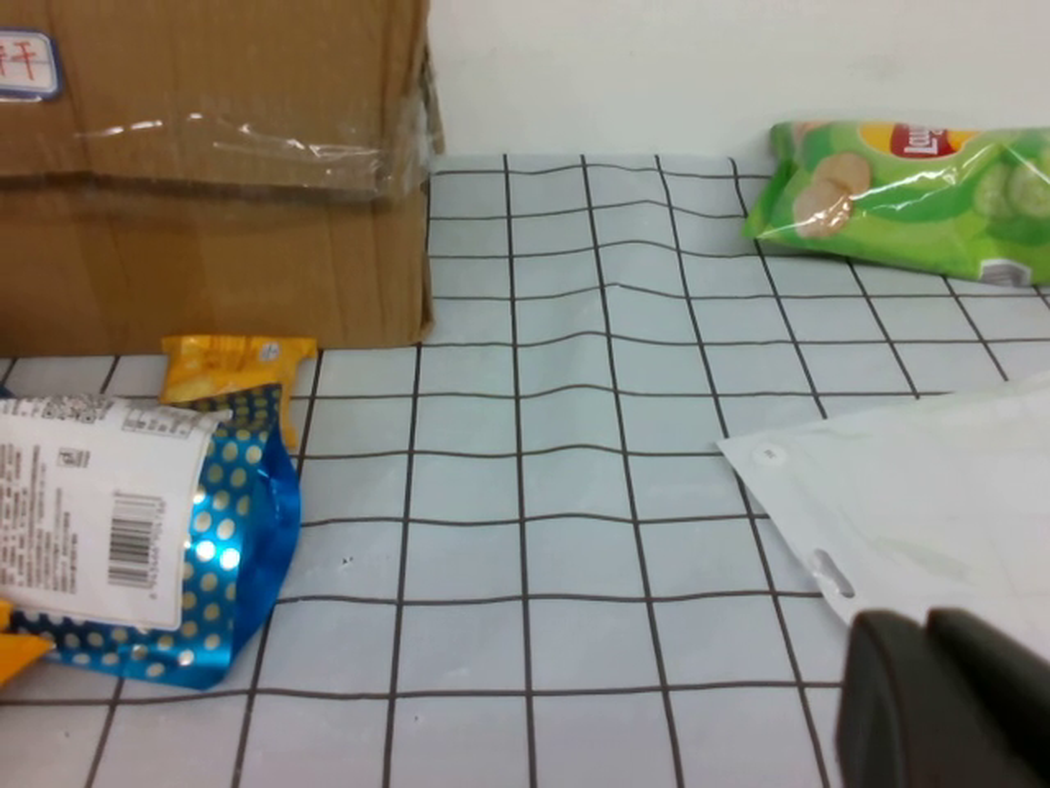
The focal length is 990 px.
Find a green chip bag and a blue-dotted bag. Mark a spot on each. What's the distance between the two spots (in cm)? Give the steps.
Green chip bag: at (939, 201), depth ~ 54.9 cm
Blue-dotted bag: at (241, 537), depth ~ 34.6 cm
Offset in the image plane ~ 36.2 cm
Depth offset = 54.9 - 34.6 = 20.3 cm
Distance = sqrt(offset in the image plane**2 + depth offset**2) = sqrt(36.2**2 + 20.3**2) = 41.5 cm
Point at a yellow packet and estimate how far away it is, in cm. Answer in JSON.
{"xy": [205, 365], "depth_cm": 44.8}
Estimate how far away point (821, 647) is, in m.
0.384
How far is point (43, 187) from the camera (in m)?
0.409
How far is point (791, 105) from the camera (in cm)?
61.8
